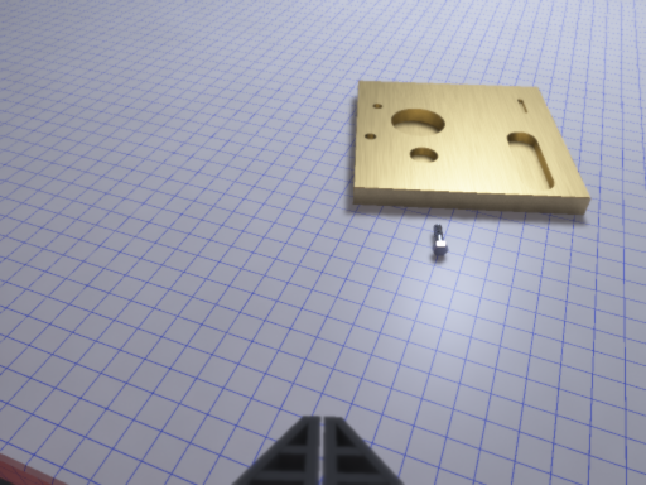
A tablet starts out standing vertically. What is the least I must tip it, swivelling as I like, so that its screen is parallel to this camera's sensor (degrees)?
42
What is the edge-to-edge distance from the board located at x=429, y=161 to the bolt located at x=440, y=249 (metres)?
0.022
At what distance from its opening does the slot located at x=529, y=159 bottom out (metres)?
0.008
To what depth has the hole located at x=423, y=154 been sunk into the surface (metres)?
0.006
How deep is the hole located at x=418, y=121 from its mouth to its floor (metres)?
0.010
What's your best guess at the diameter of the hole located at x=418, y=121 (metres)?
0.039
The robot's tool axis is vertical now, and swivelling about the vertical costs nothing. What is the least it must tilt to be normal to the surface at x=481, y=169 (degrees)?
0
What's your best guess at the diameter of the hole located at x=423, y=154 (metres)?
0.019
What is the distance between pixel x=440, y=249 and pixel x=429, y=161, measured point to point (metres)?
0.084
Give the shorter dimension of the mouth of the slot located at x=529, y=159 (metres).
0.021
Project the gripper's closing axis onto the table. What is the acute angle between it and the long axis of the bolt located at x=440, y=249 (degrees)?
87
